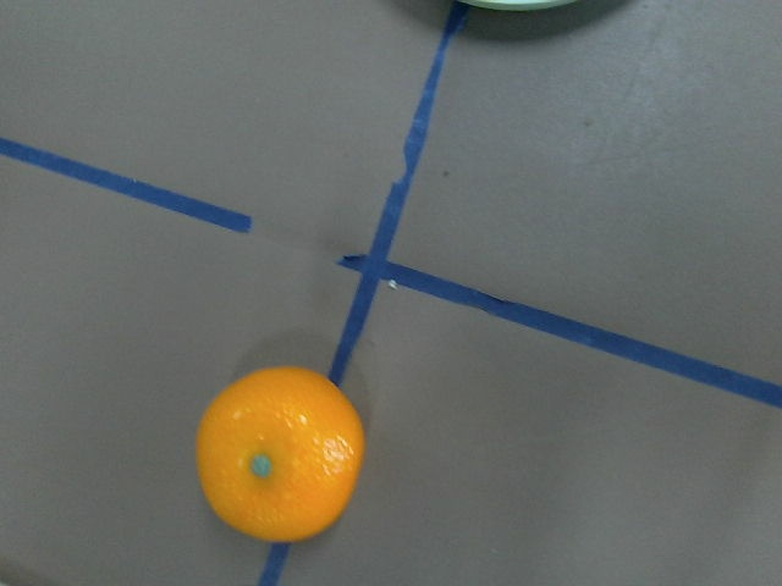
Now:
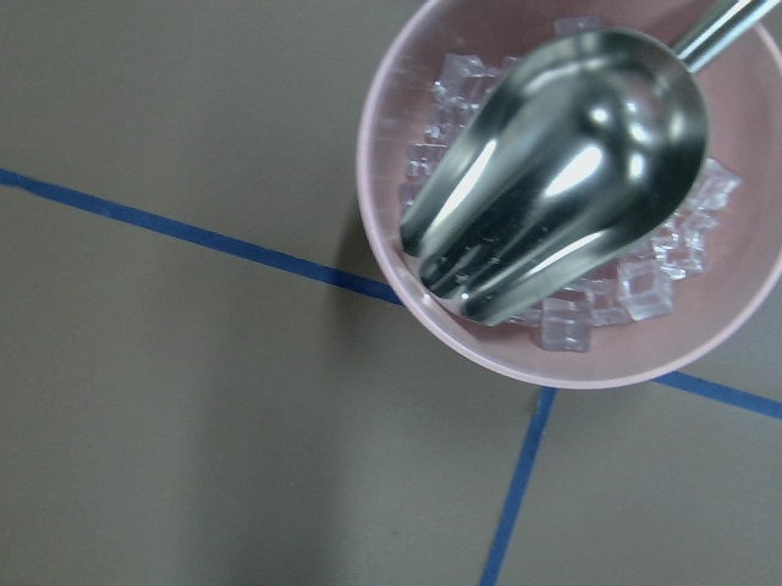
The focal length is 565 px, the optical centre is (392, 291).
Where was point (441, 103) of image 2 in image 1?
out of view
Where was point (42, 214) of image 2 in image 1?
[509, 340]
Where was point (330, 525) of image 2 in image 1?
out of view
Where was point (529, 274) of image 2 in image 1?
out of view
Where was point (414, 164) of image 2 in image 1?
out of view
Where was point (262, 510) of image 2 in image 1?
out of view
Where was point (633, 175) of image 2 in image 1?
out of view
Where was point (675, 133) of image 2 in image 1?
out of view
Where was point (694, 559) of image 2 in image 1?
out of view
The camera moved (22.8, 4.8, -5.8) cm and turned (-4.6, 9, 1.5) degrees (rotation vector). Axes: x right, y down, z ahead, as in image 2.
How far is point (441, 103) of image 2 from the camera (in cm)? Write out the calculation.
Match in image 1: out of view, so can't triangulate
Depth by eye: about 30.9 cm
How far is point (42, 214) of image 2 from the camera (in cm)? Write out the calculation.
Match in image 1: (509, 340)
Lens distortion: small
Corrected for the turn = (509, 340) rotated by (4.6, -9, -1.5) degrees = (419, 292)
Disparity in x = 419 - 42 = 377 px
Pixels from centre = 419 - 392 = 27 px
Depth = (focal length * move right - pixels from centre * move ahead) / disparity = (565 * 22.8 - 27 * (-5.8)) / 377 = (12882 - (-156.6)) / 377 = 13038.6 / 377 = 34.6 cm
